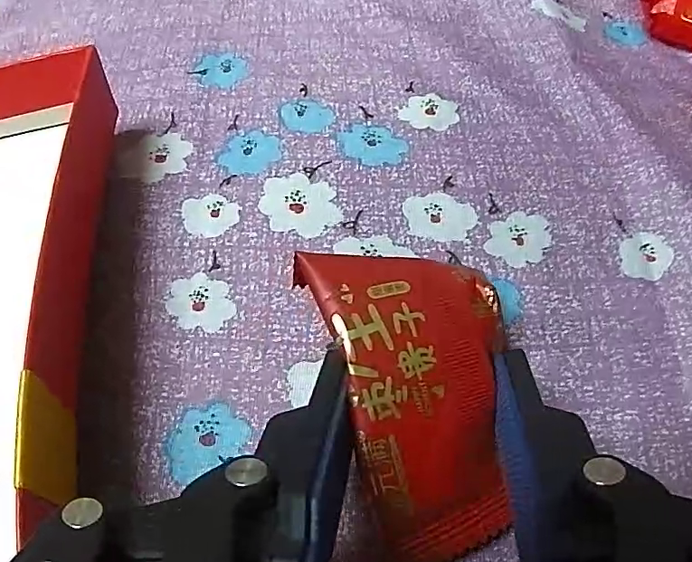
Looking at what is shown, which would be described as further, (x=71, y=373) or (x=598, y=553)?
(x=71, y=373)

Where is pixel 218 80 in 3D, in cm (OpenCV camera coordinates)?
(-5.0, -7.5, 20.0)

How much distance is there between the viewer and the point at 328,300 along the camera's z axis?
0.111m

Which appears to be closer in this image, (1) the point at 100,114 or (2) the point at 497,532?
(2) the point at 497,532

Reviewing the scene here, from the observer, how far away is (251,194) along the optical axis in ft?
0.560

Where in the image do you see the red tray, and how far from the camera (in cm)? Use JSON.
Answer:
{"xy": [76, 171], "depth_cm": 14.2}

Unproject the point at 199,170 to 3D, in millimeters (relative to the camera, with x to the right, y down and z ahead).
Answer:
(-49, -35, 177)

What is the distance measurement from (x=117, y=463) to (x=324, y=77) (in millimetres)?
148

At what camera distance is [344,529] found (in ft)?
0.393

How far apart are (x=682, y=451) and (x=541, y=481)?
72mm

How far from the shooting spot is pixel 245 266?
6.20 inches

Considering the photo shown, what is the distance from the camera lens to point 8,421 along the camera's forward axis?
0.414ft

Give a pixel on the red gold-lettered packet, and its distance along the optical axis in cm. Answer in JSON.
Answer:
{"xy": [420, 406], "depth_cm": 10.7}

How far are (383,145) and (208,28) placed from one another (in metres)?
0.105

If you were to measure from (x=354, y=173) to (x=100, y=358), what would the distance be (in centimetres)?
9.5

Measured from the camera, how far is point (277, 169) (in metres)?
0.175

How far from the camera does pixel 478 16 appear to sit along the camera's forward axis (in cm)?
21.3

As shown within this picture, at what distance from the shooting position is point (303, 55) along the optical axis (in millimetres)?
204

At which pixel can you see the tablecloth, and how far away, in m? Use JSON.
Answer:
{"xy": [451, 62], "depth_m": 0.196}

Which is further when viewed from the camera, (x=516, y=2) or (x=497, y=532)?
(x=516, y=2)
